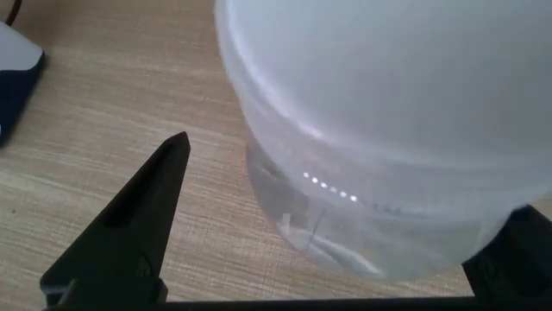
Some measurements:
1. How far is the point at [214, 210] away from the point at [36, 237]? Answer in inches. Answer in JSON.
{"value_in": 6.0}
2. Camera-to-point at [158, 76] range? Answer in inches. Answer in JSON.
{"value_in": 11.1}
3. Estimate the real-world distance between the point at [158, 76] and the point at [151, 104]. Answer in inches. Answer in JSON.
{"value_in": 1.3}
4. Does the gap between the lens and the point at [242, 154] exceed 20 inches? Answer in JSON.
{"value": false}
